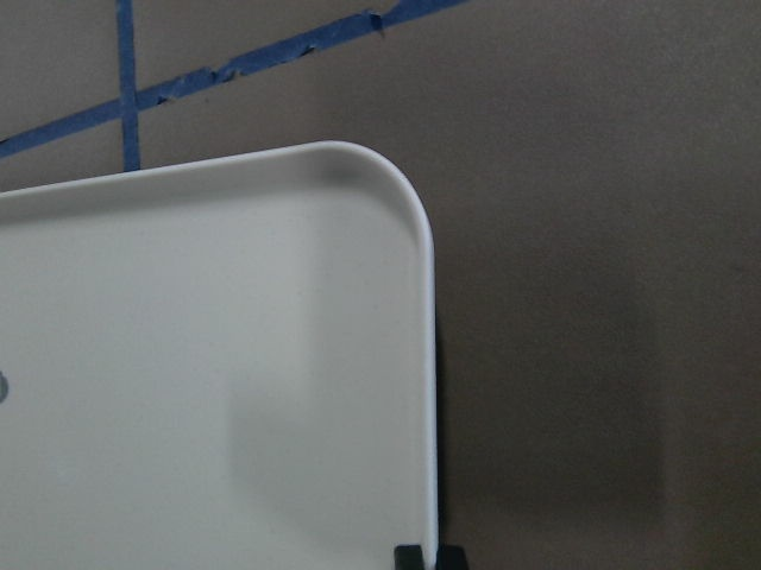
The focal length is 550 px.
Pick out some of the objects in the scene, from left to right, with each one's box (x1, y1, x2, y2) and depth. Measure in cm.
1. blue tape: [0, 100, 121, 158]; 26.7 cm
2. blue tape: [117, 0, 140, 171]; 26.0 cm
3. blue tape: [137, 12, 376, 110]; 21.6 cm

